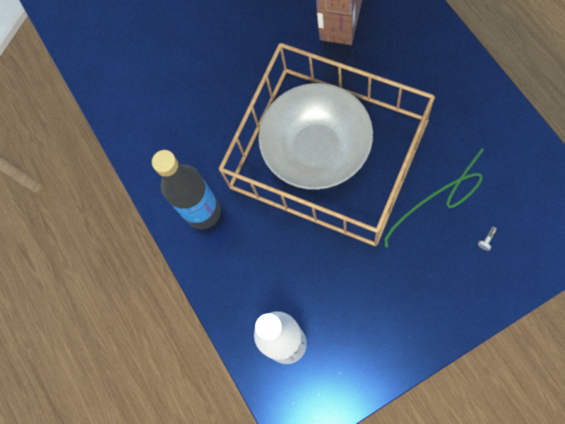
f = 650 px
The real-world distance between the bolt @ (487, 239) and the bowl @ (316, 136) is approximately 317 mm.
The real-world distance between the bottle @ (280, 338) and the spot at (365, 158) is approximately 343 mm.
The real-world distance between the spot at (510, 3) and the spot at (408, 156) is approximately 1126 mm.
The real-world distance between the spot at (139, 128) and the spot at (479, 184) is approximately 568 mm.
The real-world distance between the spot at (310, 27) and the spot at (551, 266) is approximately 559 mm.
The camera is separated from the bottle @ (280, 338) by 795 mm.
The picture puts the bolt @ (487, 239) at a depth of 990 mm.
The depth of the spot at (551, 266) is 982 mm.
